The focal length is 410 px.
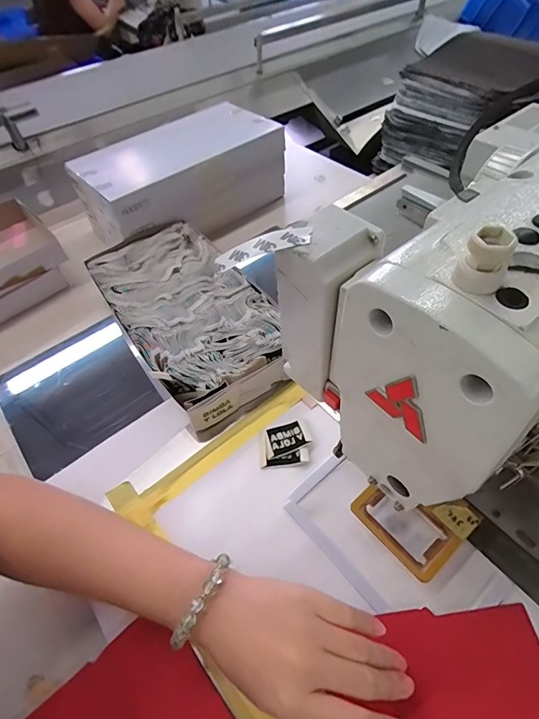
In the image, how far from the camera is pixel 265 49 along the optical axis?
4.126ft

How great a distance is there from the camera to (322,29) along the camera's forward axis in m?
1.325

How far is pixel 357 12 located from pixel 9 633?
182.1cm

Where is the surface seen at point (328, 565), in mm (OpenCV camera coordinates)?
(50, 176, 349)

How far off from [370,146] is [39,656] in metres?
1.342

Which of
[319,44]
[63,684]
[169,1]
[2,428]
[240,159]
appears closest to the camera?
[63,684]

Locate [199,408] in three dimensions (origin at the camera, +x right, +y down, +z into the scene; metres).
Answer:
(-0.069, 0.049, 0.407)

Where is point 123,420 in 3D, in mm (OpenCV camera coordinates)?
(-159, 67, 444)

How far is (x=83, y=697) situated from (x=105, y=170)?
612 mm

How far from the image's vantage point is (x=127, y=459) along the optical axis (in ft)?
1.380

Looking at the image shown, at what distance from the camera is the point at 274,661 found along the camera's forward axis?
0.240 meters

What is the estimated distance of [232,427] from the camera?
431 millimetres

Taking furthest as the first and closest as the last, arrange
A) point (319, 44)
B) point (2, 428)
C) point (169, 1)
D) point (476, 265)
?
1. point (169, 1)
2. point (319, 44)
3. point (2, 428)
4. point (476, 265)

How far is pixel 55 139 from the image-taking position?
1006 millimetres

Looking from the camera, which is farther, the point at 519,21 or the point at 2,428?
the point at 519,21

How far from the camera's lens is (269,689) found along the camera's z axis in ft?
0.781

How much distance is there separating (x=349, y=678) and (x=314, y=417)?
22.6 cm

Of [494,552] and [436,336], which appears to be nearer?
[436,336]

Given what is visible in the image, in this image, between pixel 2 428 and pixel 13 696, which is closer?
pixel 13 696

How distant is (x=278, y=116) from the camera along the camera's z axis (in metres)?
1.289

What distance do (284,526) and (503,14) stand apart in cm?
200.0

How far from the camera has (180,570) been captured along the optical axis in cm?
28.8

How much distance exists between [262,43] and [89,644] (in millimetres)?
1509
